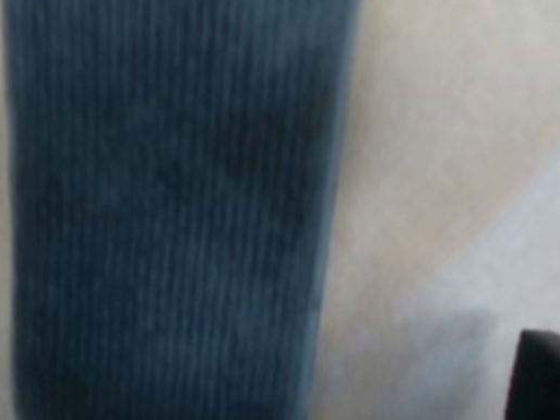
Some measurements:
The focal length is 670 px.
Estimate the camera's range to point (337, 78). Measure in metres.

0.107 m.

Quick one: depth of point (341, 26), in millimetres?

106 mm.

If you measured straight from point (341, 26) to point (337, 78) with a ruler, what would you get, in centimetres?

0.8 cm.

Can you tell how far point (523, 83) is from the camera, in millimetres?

118 mm.

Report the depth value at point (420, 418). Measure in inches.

5.3 in.

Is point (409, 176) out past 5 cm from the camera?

Yes.

